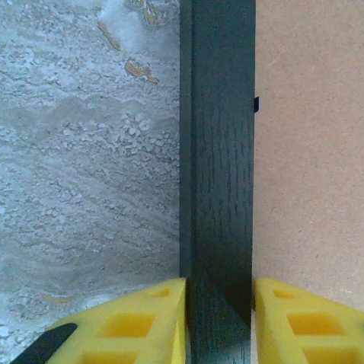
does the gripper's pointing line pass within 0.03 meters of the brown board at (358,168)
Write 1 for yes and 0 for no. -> 0
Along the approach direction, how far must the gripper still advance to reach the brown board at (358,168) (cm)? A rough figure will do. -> 5
